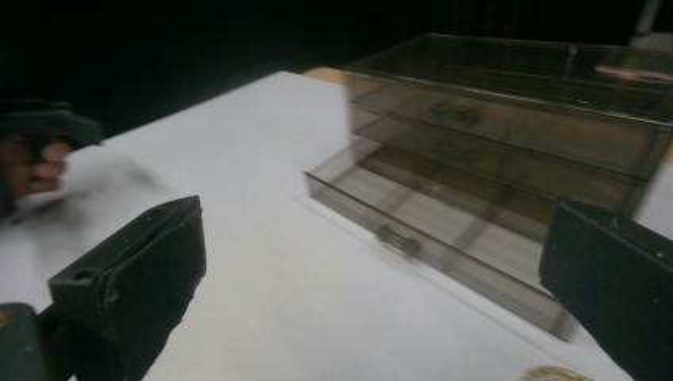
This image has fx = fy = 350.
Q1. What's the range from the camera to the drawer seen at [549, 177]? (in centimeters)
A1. about 22.4 cm

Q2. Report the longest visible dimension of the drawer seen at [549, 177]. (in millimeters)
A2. about 221 mm

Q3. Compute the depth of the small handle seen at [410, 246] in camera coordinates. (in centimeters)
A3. about 24.6 cm

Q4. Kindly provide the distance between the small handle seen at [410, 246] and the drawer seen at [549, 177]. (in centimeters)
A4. about 10.2 cm

